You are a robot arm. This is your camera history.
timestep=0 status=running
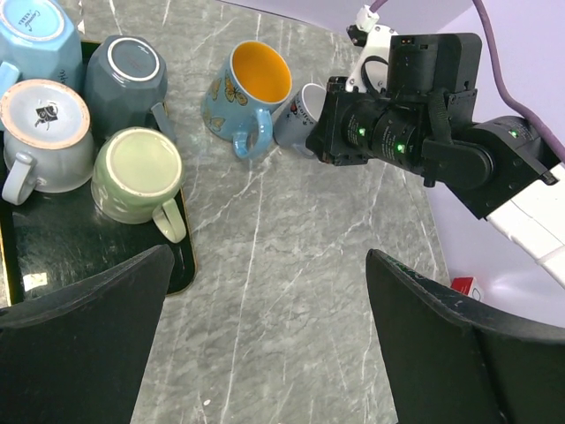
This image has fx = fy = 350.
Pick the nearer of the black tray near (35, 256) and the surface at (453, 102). surface at (453, 102)
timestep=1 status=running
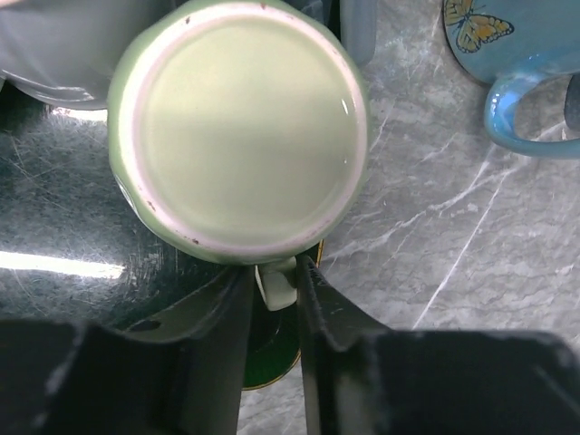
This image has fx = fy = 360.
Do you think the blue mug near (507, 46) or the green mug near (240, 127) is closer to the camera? green mug
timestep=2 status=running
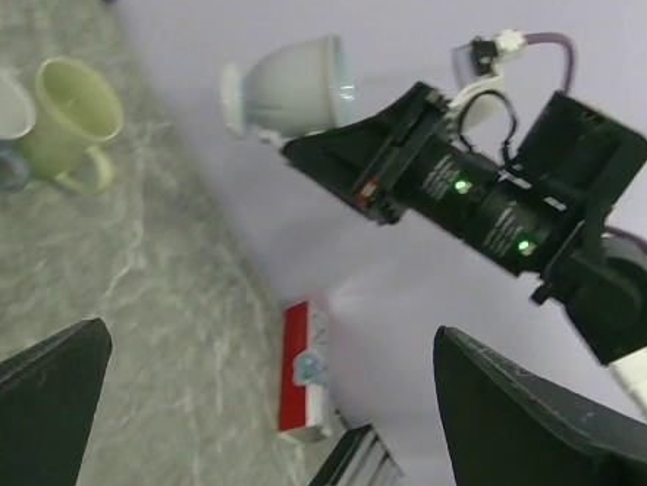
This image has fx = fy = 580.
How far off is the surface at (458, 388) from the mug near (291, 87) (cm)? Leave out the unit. 36.3
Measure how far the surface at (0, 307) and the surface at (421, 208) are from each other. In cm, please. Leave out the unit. 35.3
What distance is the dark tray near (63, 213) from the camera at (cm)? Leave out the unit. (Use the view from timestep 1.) 17.4
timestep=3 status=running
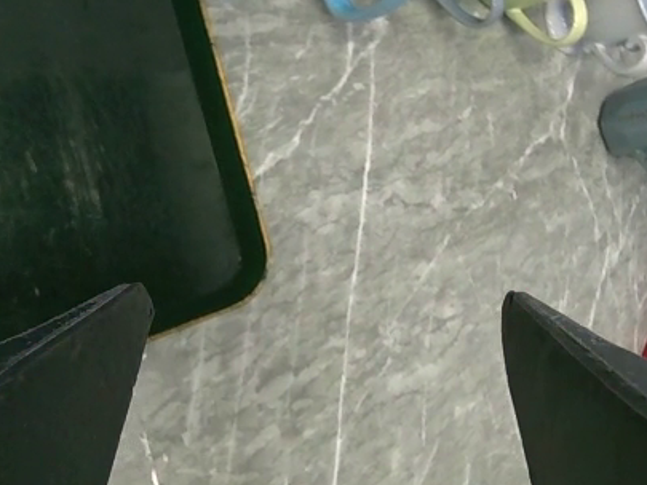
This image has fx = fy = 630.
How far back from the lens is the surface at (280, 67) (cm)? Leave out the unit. 40.6
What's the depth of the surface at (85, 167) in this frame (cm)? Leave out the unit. 33.7
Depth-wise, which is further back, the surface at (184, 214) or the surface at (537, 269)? surface at (537, 269)
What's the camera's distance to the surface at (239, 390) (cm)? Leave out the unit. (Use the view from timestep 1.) 12.4
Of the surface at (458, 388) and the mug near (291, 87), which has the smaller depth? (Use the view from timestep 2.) surface at (458, 388)
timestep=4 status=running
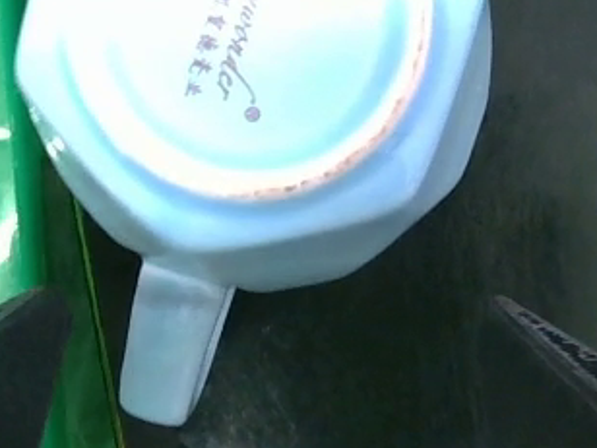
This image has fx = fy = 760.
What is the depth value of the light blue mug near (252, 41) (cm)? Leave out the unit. 9.9
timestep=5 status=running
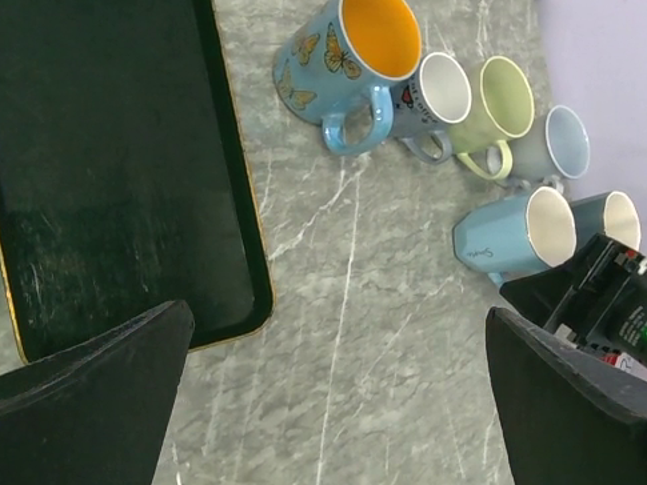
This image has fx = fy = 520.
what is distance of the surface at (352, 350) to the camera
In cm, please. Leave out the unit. 49.4
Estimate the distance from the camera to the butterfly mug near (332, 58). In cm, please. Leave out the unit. 41.2
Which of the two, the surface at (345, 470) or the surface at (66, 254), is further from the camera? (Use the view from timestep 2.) surface at (345, 470)
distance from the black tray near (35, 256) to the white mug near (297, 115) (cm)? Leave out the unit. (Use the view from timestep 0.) 34.8
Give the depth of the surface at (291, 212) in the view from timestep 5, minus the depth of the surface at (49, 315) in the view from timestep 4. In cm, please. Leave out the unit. 33.8
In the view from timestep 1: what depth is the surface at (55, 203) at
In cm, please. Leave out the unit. 17.2
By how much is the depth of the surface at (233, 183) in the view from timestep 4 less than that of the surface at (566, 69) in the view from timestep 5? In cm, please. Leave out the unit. 66.7
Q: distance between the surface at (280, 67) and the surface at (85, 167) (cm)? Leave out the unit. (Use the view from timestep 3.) 14.1
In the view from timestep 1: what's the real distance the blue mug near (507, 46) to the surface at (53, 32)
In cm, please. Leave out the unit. 19.3
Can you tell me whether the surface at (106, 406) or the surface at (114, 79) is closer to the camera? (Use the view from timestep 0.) surface at (106, 406)
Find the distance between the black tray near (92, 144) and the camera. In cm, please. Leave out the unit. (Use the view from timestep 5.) 39.5
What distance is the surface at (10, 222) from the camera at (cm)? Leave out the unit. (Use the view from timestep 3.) 31.8
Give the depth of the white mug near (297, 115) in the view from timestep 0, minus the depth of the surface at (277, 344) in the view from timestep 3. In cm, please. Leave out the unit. 7.0
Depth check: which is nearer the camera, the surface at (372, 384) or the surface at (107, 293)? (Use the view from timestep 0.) surface at (107, 293)
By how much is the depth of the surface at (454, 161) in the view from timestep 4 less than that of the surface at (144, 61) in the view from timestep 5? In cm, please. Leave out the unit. 31.2
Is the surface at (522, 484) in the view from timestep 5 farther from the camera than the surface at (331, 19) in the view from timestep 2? no
